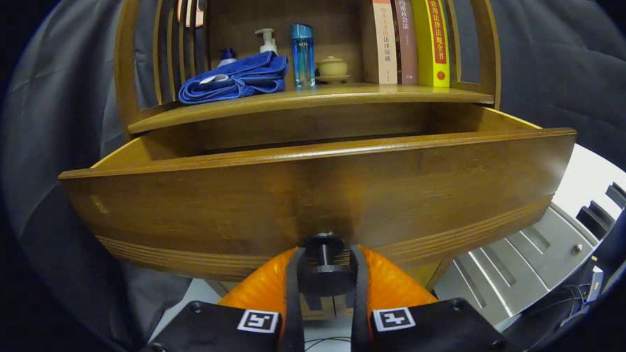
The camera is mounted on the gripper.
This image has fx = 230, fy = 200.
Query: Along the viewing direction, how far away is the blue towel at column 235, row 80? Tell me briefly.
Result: Estimated at 33.0 cm.
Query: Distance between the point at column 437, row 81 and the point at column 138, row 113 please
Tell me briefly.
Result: approx 55.1 cm
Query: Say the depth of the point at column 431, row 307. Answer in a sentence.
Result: I'd estimate 6.4 cm.
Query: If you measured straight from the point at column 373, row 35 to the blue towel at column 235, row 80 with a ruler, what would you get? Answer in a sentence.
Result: They're about 31.0 cm apart.
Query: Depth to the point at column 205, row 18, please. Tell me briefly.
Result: Close to 44.0 cm.
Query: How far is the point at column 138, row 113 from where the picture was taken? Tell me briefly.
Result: 28.4 cm.
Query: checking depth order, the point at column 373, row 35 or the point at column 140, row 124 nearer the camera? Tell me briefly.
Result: Closer: the point at column 140, row 124
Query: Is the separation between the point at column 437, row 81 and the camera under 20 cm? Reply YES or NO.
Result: NO
